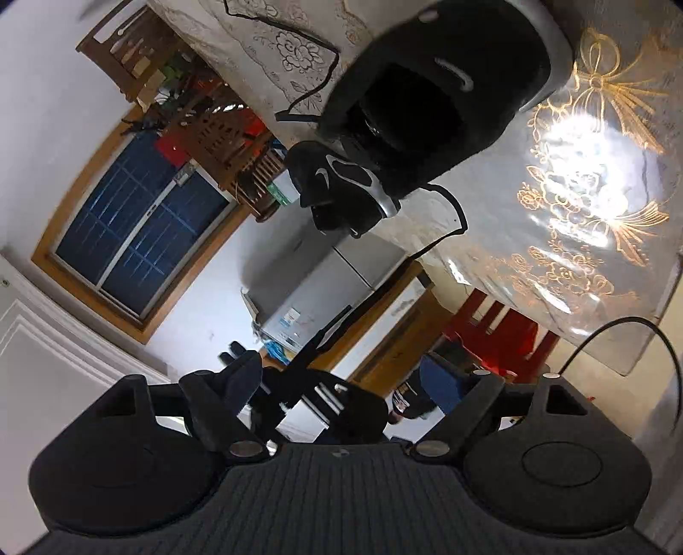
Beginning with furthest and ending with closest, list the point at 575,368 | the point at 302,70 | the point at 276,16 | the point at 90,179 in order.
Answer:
the point at 575,368 > the point at 90,179 > the point at 302,70 > the point at 276,16

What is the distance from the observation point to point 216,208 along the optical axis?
2392mm

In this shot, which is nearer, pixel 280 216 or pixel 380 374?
pixel 280 216

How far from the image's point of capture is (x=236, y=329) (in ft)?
8.760

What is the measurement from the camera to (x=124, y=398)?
6.7cm

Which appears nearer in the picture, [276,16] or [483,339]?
[276,16]

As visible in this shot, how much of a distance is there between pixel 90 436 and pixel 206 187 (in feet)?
8.396

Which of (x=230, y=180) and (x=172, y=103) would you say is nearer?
(x=230, y=180)

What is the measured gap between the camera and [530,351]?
2.671 feet

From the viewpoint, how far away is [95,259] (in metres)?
2.018

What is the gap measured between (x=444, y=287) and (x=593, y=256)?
327.3cm

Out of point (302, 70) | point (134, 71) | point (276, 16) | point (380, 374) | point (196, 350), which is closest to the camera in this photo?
point (276, 16)

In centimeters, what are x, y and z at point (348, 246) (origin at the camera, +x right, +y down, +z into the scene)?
(4.6, -22.2, 222.6)

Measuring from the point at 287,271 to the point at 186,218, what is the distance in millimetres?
941

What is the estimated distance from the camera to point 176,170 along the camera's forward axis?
6.833ft

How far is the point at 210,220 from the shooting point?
2.409 m

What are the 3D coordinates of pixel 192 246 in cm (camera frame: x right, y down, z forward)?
(-122.5, -26.4, 241.2)

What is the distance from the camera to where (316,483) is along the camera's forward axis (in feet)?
0.153

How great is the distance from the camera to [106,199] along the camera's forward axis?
1.913m

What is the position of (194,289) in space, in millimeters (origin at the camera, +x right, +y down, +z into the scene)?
(-1182, 84, 2384)

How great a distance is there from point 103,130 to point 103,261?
3.454ft

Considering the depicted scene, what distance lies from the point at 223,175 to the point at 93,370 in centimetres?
180.2

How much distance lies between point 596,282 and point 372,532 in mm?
333
